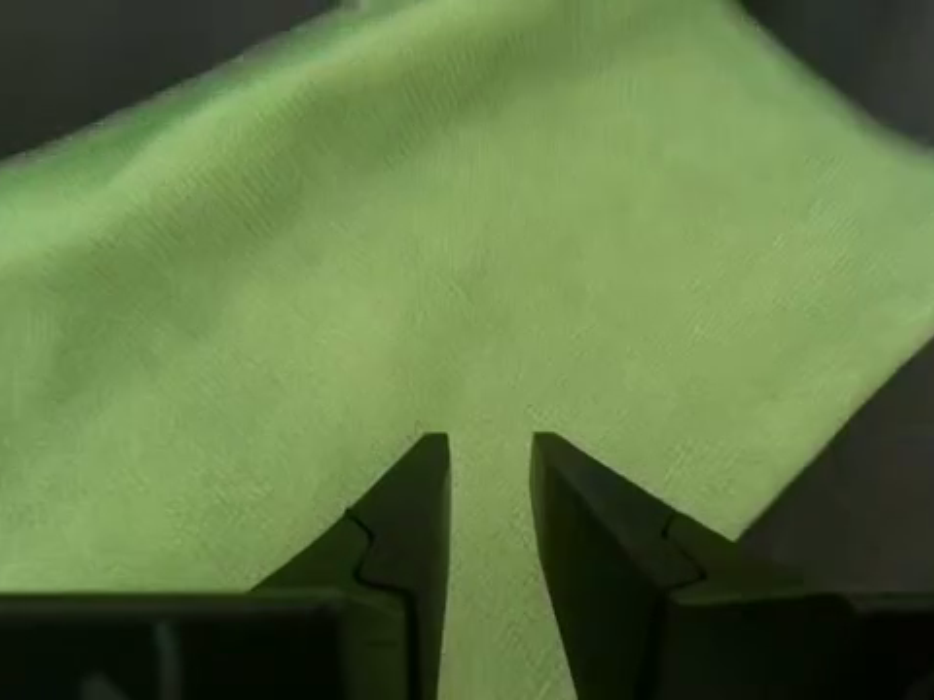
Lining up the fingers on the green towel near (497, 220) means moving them 0.006 meters to the right and 0.032 meters up.
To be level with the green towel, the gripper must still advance 0.070 meters.
